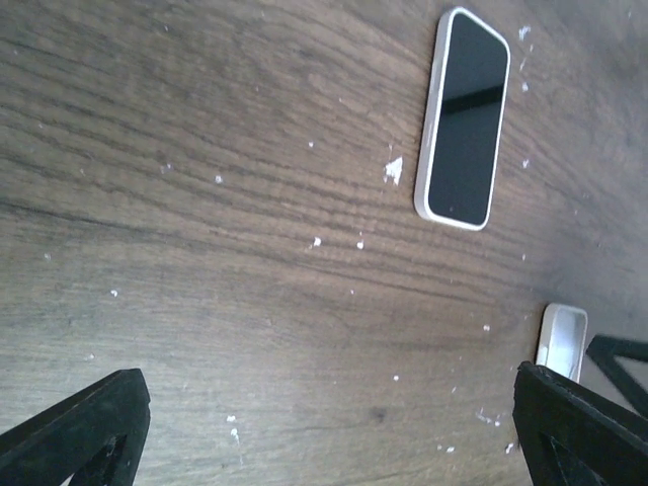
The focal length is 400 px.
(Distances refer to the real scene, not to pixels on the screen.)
Point 623,289 and point 554,388 are fifty-three centimetres apart.
The distance from the camera to point 554,388 is eight centimetres.
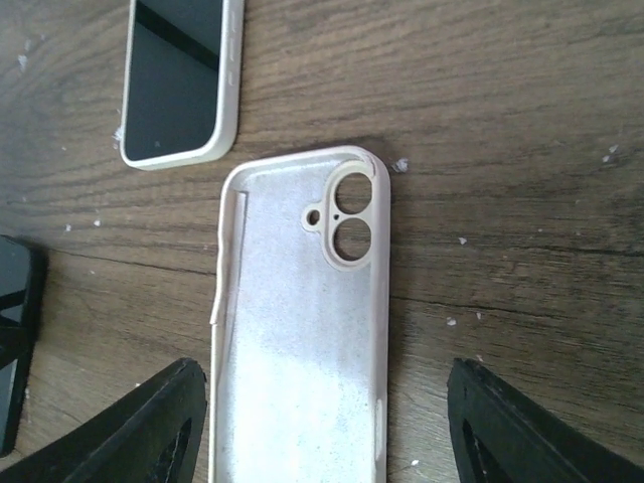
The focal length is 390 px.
Point 356,455 and point 320,406 are two centimetres apart.
The distance from the camera to point 580,225 is eleven centimetres.
